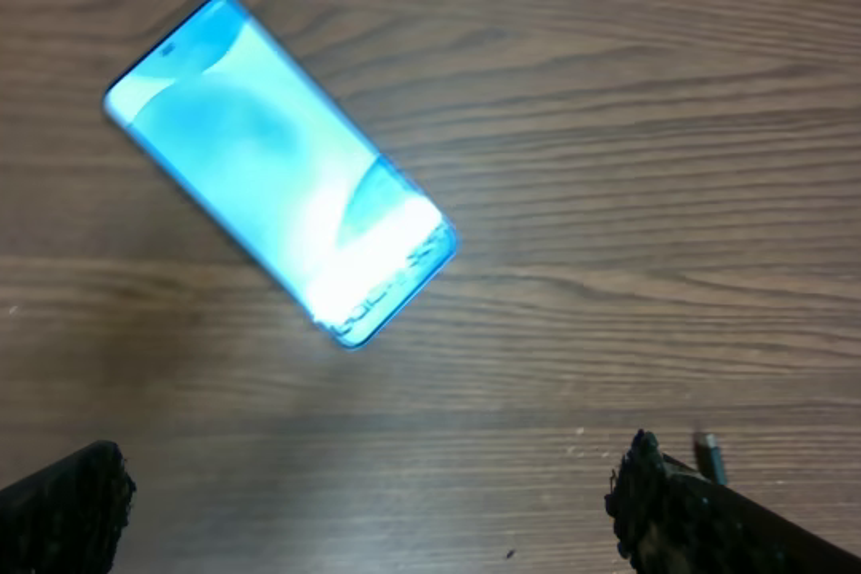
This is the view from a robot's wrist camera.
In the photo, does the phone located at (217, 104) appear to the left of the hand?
yes
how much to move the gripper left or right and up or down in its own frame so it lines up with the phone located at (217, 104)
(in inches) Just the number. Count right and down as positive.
-2.8, -1.8
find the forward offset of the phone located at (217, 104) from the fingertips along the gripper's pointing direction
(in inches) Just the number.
6.5
